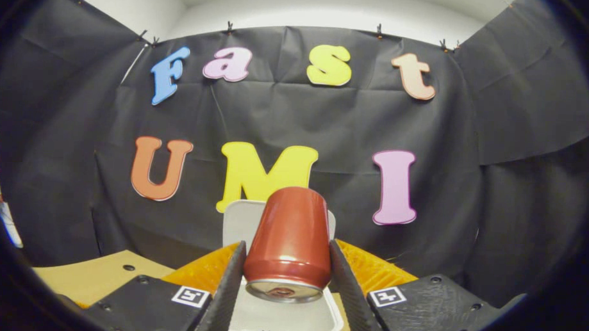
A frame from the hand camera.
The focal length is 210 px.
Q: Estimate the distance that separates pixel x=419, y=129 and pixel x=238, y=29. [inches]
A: Roughly 41.2 in
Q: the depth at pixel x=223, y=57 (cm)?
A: Roughly 80.5 cm
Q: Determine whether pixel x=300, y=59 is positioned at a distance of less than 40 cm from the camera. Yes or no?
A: No
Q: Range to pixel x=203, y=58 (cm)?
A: Roughly 80.5 cm
